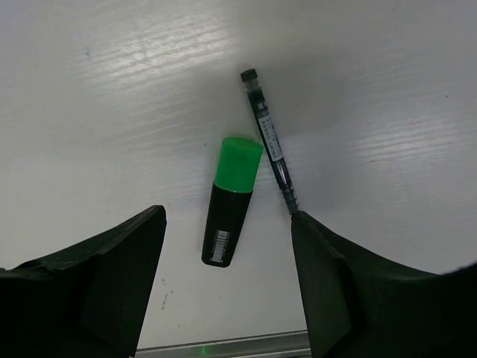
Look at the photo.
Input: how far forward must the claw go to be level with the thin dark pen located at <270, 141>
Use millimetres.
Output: 56 millimetres.
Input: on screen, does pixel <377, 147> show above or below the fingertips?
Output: Above.
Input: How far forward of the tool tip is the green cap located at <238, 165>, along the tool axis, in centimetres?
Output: 4.3 centimetres.
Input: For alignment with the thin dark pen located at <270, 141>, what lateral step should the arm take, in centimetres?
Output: Right 2.6 centimetres.
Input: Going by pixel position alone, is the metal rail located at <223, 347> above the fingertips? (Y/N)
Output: N.
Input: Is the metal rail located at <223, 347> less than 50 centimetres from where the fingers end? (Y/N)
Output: Y.
